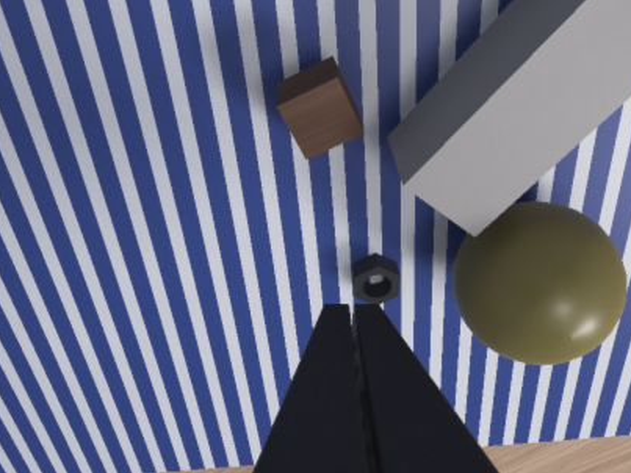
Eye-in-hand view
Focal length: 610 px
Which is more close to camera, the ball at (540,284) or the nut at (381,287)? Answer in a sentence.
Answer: Weighing the ball at (540,284) against the nut at (381,287) for camera distance, the nearer is the ball.
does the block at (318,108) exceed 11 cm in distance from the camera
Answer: yep
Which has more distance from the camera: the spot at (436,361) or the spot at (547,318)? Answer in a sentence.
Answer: When the spot at (547,318) and the spot at (436,361) are compared by camera distance, the farther is the spot at (436,361).
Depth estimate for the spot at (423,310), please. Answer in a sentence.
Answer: The spot at (423,310) appears at a camera distance of 28.7 cm.
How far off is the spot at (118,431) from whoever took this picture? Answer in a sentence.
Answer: The distance between the lens and the spot at (118,431) is 32.7 cm.
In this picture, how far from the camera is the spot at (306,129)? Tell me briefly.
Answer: The depth of the spot at (306,129) is 20.8 cm.
